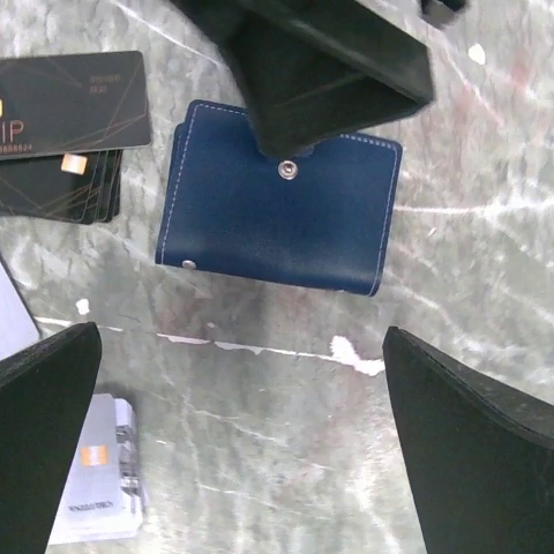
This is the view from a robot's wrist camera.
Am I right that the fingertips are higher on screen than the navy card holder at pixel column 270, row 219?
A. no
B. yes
A
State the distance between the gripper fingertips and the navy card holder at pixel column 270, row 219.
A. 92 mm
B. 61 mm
A
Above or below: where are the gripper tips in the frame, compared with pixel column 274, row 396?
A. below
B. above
B
